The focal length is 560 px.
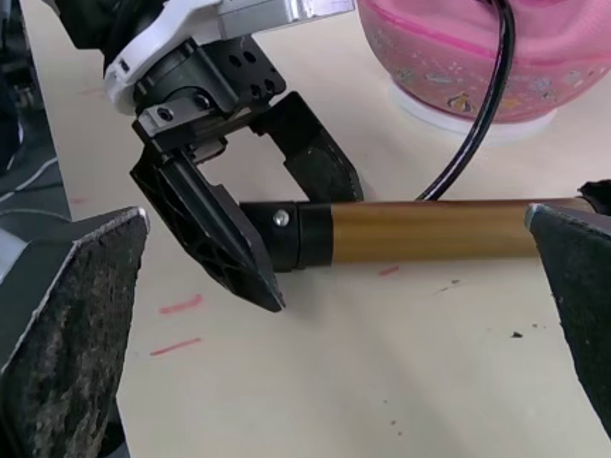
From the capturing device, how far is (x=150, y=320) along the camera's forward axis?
246mm

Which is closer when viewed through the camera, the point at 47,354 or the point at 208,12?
the point at 47,354

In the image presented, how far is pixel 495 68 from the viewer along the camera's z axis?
0.282 m

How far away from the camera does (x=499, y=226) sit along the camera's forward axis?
0.864ft

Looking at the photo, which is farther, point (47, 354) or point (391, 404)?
point (391, 404)

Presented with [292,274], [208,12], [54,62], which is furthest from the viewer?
[54,62]

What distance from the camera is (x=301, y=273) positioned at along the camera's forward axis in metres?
0.269

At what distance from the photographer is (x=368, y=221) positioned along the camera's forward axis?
0.831 ft

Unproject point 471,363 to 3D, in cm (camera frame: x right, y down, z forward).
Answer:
(6.9, 5.6, 23.8)

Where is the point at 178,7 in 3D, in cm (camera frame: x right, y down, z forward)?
(-4.7, -8.3, 20.0)

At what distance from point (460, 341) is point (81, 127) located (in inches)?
10.45

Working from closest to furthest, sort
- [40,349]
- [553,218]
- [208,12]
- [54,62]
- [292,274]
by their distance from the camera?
1. [40,349]
2. [553,218]
3. [208,12]
4. [292,274]
5. [54,62]

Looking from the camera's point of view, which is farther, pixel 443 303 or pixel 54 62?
pixel 54 62

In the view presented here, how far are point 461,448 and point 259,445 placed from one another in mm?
75

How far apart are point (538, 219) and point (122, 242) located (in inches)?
2.85

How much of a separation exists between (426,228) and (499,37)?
0.370 feet

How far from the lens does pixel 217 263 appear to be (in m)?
0.235

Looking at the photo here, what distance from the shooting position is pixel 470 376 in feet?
0.766

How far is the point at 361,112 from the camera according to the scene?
0.374 meters

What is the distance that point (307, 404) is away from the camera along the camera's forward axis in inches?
8.75

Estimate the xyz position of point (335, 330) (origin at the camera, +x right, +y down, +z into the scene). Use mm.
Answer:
(13, 44, 247)

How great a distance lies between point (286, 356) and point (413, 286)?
0.071m

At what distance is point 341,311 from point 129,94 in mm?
132
